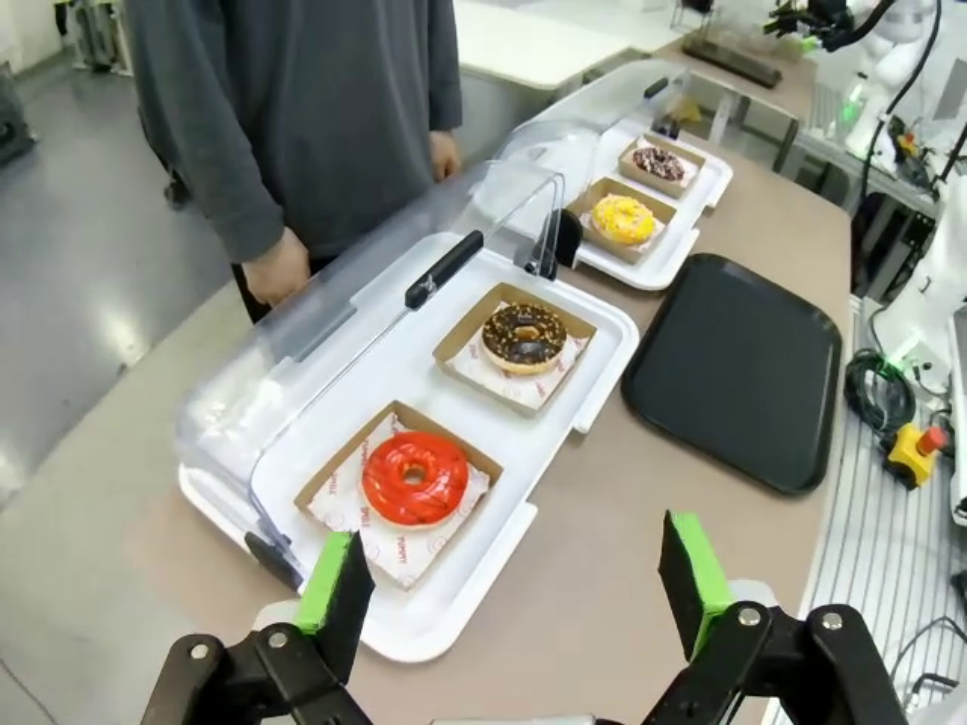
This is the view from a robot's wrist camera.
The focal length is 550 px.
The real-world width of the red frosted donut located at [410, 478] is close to 9cm.
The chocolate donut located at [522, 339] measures 9cm across.
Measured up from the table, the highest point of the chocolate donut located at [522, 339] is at 4cm.
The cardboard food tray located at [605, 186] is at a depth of 81cm.
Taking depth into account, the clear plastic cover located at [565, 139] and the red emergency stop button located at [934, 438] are 72cm apart.
